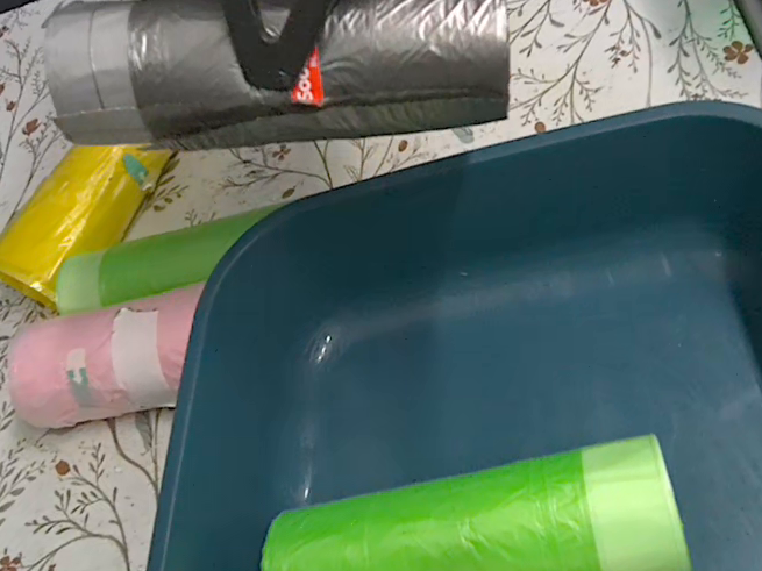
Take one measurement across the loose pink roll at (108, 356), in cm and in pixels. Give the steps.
True span ≈ 4.7 cm
Edge pixels: (99, 312), (122, 415)
Span in pixels = √((122 - 99)² + (415 - 312)²) = 106 px
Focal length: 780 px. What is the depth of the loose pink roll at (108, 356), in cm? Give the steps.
Distance from the camera = focal length · true span / span in pixels = 780 · 4.7 / 106 = 34.6 cm
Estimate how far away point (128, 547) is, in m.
0.354
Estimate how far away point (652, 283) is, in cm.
33.7
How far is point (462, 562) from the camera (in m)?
0.260
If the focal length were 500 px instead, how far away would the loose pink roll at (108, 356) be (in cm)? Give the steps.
Distance from the camera = focal length · true span / span in pixels = 500 · 4.7 / 106 = 22.2 cm
